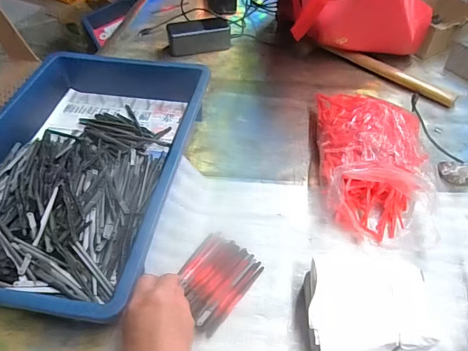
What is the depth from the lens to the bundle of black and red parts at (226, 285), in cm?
43.5
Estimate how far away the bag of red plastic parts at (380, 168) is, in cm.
53.2
